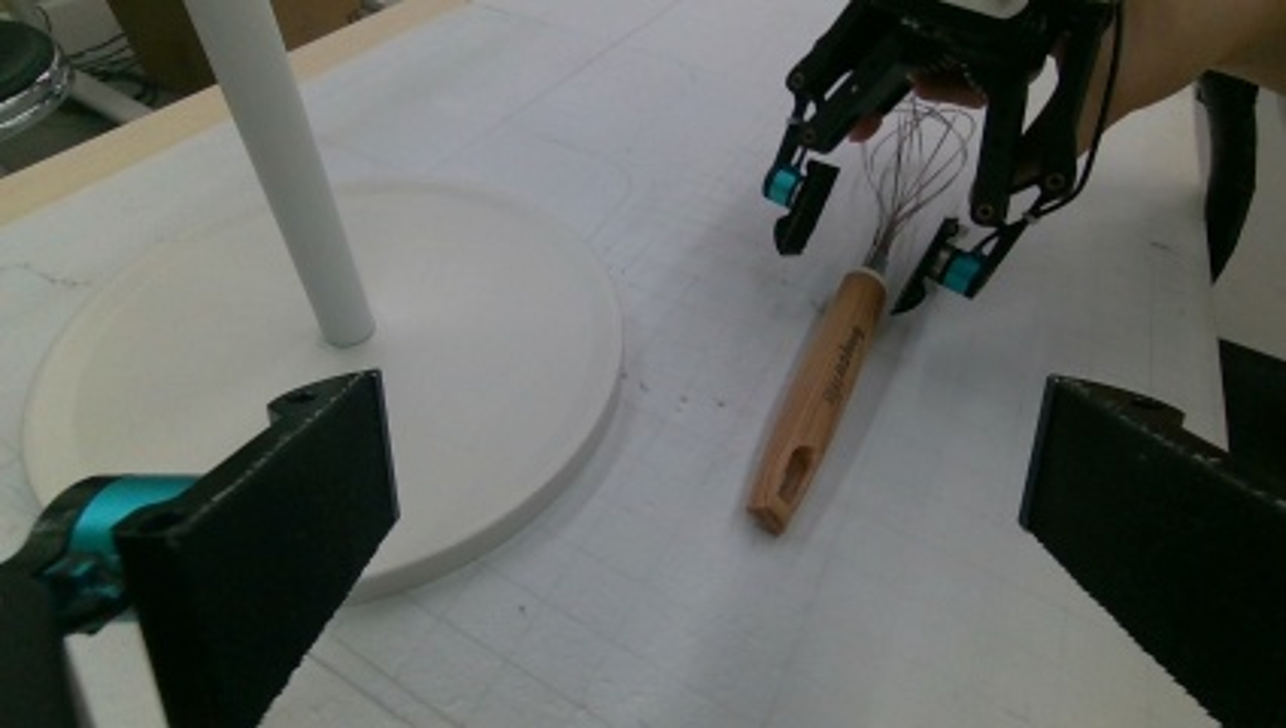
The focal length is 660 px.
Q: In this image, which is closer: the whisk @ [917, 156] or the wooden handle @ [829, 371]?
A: The wooden handle
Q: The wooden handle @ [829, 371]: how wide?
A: Approx. 0.8 in
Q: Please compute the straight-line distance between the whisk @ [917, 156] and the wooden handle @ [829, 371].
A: Approx. 8.6 in
